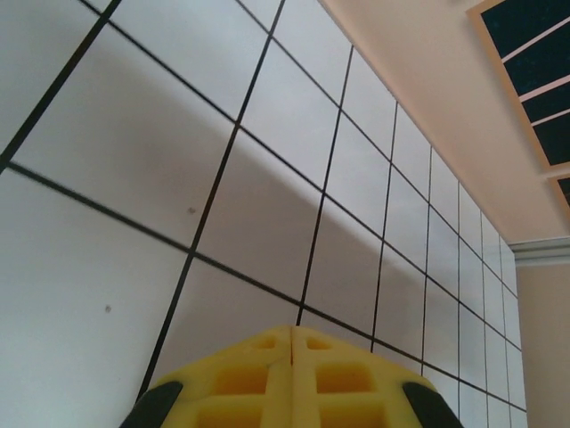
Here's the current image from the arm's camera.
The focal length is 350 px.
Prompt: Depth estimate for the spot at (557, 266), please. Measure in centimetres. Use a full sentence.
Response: Seen from the camera, the spot at (557, 266) lies at a depth of 73.2 cm.

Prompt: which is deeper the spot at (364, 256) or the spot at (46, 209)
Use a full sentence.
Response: Between the spot at (46, 209) and the spot at (364, 256), the one that lies farther from the camera is the spot at (364, 256).

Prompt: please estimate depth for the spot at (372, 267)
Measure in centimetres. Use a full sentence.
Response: The estimated depth of the spot at (372, 267) from the camera is 34.3 cm.

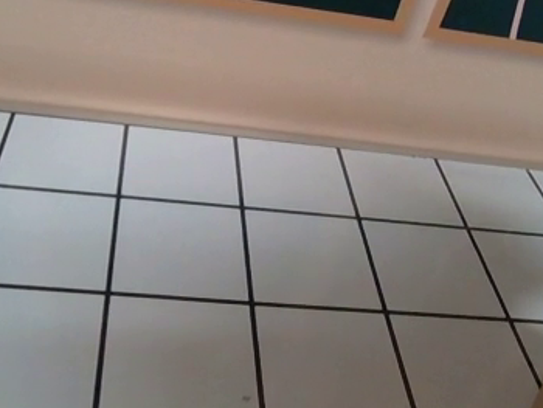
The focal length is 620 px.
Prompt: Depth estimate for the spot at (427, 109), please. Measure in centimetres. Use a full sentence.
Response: Seen from the camera, the spot at (427, 109) lies at a depth of 62.7 cm.

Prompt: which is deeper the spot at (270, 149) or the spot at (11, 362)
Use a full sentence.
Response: Between the spot at (11, 362) and the spot at (270, 149), the one that lies farther from the camera is the spot at (270, 149).

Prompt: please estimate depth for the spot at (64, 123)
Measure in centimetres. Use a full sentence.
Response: The estimated depth of the spot at (64, 123) from the camera is 53.5 cm.

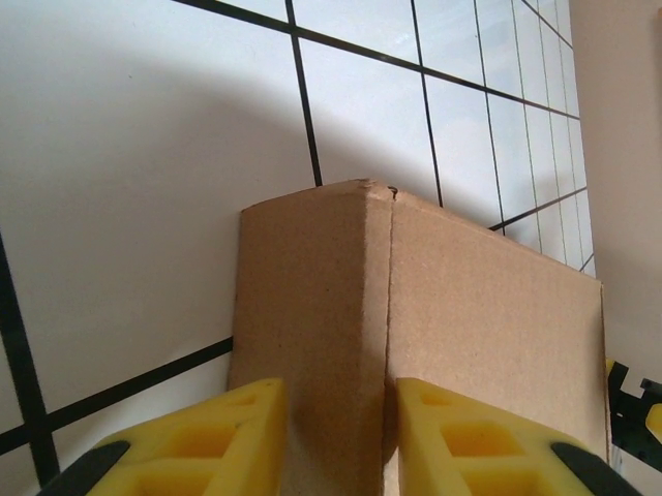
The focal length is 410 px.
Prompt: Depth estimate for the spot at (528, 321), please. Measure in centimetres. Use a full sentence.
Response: Seen from the camera, the spot at (528, 321) lies at a depth of 16.6 cm.

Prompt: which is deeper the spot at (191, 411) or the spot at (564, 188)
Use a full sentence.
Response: Between the spot at (564, 188) and the spot at (191, 411), the one that lies farther from the camera is the spot at (564, 188).

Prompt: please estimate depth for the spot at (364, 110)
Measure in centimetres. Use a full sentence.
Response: The estimated depth of the spot at (364, 110) from the camera is 17.8 cm.

